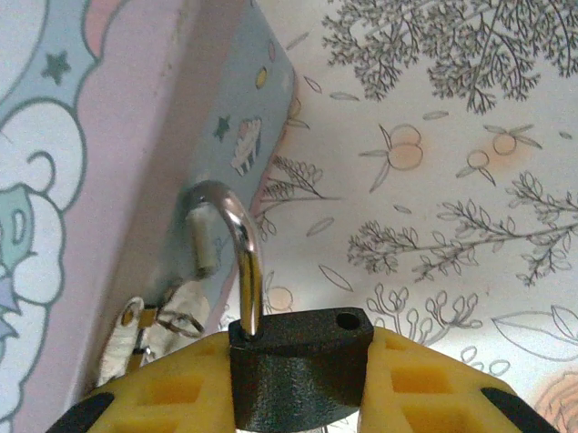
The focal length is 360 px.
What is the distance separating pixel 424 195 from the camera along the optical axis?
11.7 cm

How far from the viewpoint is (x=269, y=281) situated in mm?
129

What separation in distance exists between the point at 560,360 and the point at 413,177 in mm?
72

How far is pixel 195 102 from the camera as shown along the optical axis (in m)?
0.064

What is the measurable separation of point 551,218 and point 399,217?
4.6 centimetres

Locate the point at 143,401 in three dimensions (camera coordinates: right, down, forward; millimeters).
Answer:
(-28, 36, 69)

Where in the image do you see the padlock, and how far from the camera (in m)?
(302, 371), 0.074 m

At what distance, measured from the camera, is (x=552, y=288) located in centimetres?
10.9

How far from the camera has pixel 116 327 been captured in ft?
0.212

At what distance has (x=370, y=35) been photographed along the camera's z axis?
0.120 metres

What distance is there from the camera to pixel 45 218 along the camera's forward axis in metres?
0.059

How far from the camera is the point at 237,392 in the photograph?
0.249 ft

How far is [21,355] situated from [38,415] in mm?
11

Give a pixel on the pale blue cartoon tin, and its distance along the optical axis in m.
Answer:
(116,135), 0.056 m

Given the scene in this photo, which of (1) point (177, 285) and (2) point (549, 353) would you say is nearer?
(1) point (177, 285)

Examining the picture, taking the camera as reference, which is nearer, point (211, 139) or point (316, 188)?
point (211, 139)

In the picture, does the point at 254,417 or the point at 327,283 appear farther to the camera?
the point at 327,283

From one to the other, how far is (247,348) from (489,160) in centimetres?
9.4

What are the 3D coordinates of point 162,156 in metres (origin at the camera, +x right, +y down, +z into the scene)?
(-0.021, -0.010, 0.060)

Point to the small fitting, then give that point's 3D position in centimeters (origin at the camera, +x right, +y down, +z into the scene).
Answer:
(205,239), at (-2.0, 0.6, 8.7)
